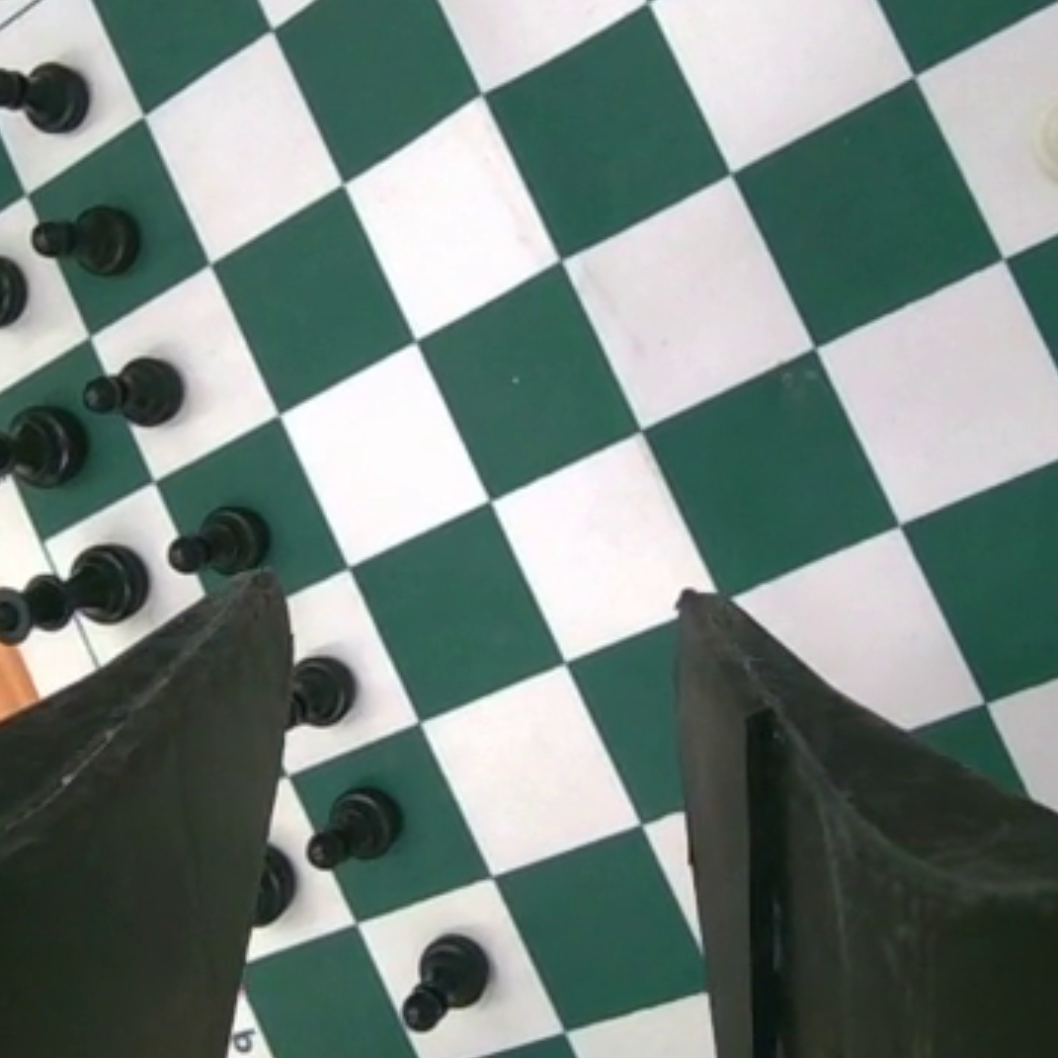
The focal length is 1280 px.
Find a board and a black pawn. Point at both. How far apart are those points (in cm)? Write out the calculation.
Board: pixel (614, 288), depth ≈ 25.3 cm
Black pawn: pixel (457, 970), depth ≈ 27.6 cm
Difference in the image plane ≈ 14.9 cm
Depth difference = 27.6 − 25.3 = 2.3 cm
Straight-line distance = √(difference in the image plane² + depth difference²) = √(14.9² + 2.3²) = 15.1 cm
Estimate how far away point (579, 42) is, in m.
0.250
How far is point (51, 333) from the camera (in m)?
0.299
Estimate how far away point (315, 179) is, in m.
0.272
